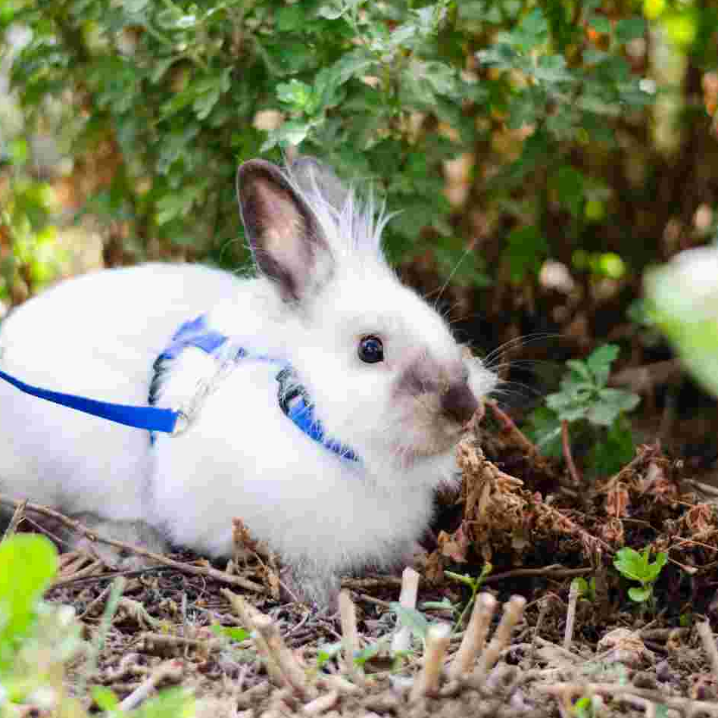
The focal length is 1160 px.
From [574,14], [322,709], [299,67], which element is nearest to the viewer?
[322,709]

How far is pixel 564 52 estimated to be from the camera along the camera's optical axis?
4093 millimetres

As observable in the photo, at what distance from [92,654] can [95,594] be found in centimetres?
82

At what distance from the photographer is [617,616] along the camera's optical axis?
2.91 metres

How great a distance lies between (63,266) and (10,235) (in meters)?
0.52

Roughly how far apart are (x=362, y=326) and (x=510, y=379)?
5.55 feet

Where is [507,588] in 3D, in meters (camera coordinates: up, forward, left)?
(-0.60, 3.06, -0.39)

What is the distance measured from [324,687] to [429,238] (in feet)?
7.03

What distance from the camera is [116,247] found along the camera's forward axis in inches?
169

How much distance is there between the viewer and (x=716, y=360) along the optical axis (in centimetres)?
146

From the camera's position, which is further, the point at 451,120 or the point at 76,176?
the point at 76,176

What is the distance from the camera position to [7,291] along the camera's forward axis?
14.3 ft

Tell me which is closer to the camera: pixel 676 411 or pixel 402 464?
pixel 402 464

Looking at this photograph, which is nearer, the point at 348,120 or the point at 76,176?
the point at 348,120

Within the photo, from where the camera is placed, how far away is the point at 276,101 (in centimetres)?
351

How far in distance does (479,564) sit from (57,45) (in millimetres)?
2227

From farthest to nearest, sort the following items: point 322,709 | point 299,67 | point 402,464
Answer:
point 299,67 → point 402,464 → point 322,709

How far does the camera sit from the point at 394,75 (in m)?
3.32

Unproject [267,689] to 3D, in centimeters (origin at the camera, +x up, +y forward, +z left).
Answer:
(-65, 228, 18)

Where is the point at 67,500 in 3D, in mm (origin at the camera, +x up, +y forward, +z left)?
(-408, 3352, 841)

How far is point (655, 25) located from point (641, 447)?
6.64ft

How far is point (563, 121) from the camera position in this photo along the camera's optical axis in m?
3.66

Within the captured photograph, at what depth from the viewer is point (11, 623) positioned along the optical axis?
1704 millimetres
